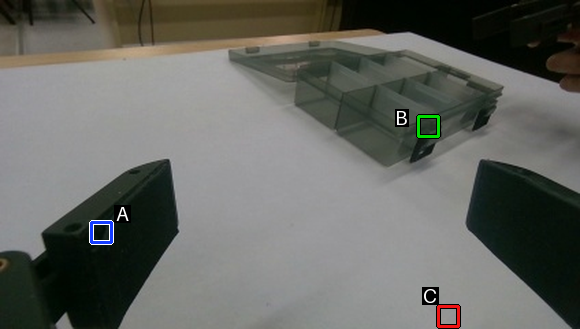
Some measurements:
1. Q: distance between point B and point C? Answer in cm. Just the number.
14.5
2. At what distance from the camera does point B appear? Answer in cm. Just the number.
24.2
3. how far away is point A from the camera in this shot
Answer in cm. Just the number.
6.1
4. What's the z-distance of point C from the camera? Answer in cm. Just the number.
15.2
